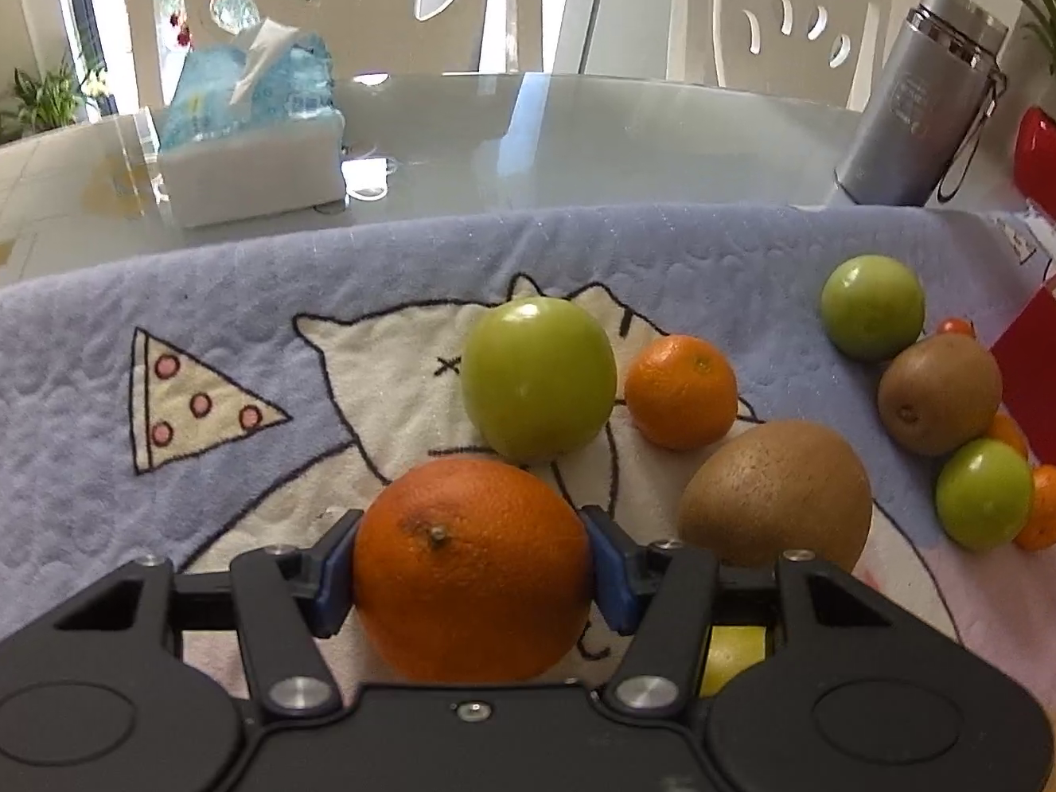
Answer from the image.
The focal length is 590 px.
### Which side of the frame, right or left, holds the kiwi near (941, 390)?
Right

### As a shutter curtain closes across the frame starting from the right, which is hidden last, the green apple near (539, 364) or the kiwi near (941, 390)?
The green apple

